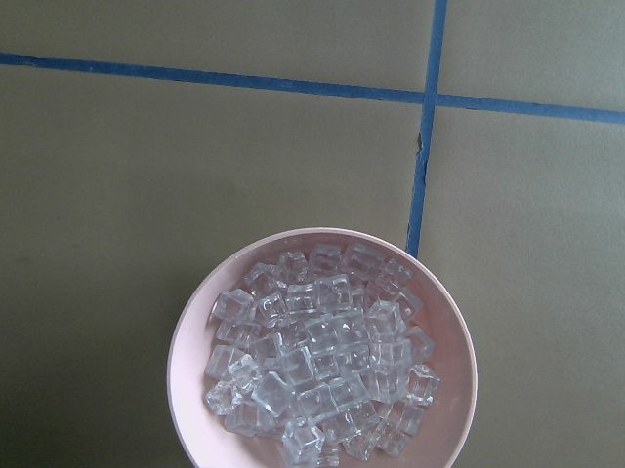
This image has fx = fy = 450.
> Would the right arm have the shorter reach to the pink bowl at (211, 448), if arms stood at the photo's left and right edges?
no
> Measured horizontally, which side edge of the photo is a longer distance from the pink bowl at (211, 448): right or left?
right
